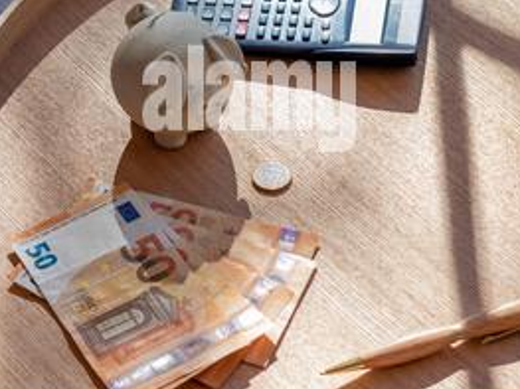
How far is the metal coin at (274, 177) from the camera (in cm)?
111.5
